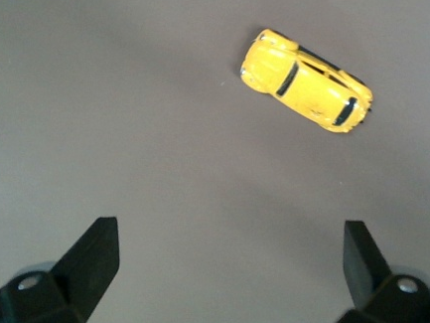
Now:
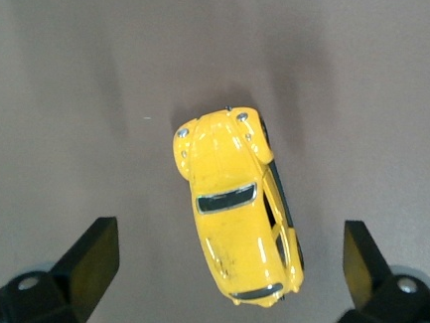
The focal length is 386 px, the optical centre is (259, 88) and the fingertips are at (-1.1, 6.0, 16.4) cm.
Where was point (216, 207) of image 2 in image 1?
[286, 87]
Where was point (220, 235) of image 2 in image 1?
[300, 96]
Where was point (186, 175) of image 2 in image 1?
[261, 89]
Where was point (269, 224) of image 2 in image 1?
[320, 73]
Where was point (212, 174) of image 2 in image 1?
[271, 75]
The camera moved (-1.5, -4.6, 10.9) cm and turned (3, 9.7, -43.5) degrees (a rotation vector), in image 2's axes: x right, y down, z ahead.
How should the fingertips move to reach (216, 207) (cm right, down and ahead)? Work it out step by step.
Same point in image 1: (286, 87)
Lens distortion: small
Without the rotation = (286, 87) rotated by (-3, -9.7, 43.5) degrees = (212, 101)
Shift in y = 101 - 207 = -106 px
Pixels from centre = 101 - 88 = 13 px
Depth = (focal length * move down - pixels from centre * move ahead) / shift = (386 * (-4.6) - 13 * 10.9) / (-106) = (-1775.6 - 141.7) / (-106) = -1917.3 / (-106) = 18.1 cm
Right of the camera = (x - centre x) * depth / focal length = (216 - 259) * 18.1 / 386 = -2.0 cm
Down from the camera = (y - centre y) * depth / focal length = (207 - 88) * 18.1 / 386 = 5.6 cm
From the fingertips = (right, down, depth) - fingertips = (-2.0, 5.6, 18.1) - (-1.1, 6.0, 16.4) = (-0.9, -0.4, 1.7) cm
Would closing now pinch that exact spot? no
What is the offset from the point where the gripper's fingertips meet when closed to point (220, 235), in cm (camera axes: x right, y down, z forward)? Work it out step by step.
Same point in image 1: (300, 96)
Lens distortion: small
Without the rotation = (300, 96) rotated by (-3, -9.7, 43.5) degrees = (216, 117)
Shift in y = 117 - 235 = -118 px
Pixels from centre = 117 - 88 = 29 px
Depth = (focal length * move down - pixels from centre * move ahead) / shift = (386 * (-4.6) - 29 * 10.9) / (-118) = (-1775.6 - 316.1) / (-118) = -2091.7 / (-118) = 17.7 cm
Right of the camera = (x - centre x) * depth / focal length = (220 - 259) * 17.7 / 386 = -1.8 cm
Down from the camera = (y - centre y) * depth / focal length = (235 - 88) * 17.7 / 386 = 6.7 cm
From the fingertips = (right, down, depth) - fingertips = (-1.8, 6.7, 17.7) - (-1.1, 6.0, 16.4) = (-0.7, 0.7, 1.3) cm
Would closing now pinch that exact spot? maybe
